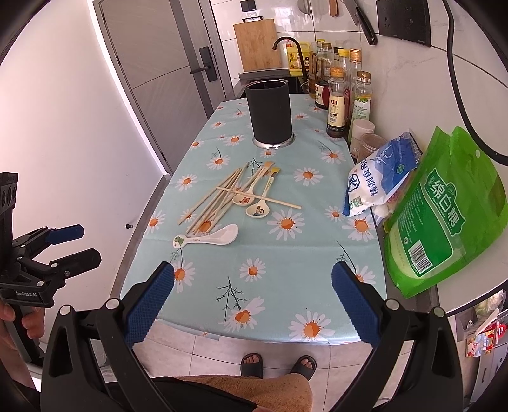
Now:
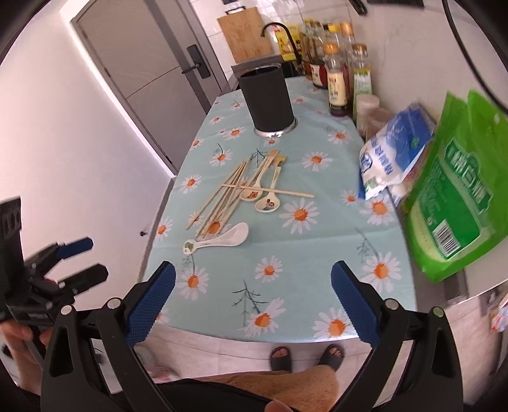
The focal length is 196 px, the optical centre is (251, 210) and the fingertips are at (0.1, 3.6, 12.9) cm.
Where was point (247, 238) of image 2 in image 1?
[236, 239]
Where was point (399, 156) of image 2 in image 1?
[385, 180]
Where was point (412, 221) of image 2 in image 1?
[390, 239]
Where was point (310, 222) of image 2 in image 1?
[295, 231]
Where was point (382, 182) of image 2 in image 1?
[366, 202]
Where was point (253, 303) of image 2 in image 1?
[235, 299]
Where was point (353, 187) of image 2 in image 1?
[339, 203]
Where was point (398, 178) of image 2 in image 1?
[382, 200]
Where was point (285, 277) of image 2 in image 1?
[267, 278]
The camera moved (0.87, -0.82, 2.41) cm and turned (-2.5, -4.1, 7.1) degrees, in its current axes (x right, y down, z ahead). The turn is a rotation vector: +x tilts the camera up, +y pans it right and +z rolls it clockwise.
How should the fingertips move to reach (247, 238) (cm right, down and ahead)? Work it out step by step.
Same point in image 1: (236, 239)
Lens distortion: small
Without the rotation = (236, 239) rotated by (2.5, 4.1, -7.1) degrees = (253, 231)
Shift in y = 231 - 238 = -7 px, too small to triangulate
Depth ≈ 32.1 cm
Right of the camera = (x - centre x) · depth / focal length = (247 - 251) · 32.1 / 196 = -0.7 cm
Down from the camera = (y - centre y) · depth / focal length = (238 - 210) · 32.1 / 196 = 4.6 cm
From the fingertips = (right, down, depth) - fingertips = (-0.7, 4.6, 32.1) - (0.1, 3.6, 12.9) = (-0.8, 1.0, 19.2) cm
Between the fingers? no
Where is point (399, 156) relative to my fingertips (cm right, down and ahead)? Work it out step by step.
Same point in image 1: (385, 180)
Lens distortion: too large to triangulate
Depth ≈ 22.2 cm
Right of the camera ≈ 22.2 cm
Down from the camera ≈ -8.1 cm
From the fingertips = (right, down, depth) - fingertips = (22.2, -8.1, 22.2) - (0.1, 3.6, 12.9) = (22.1, -11.7, 9.3) cm
Between the fingers? no
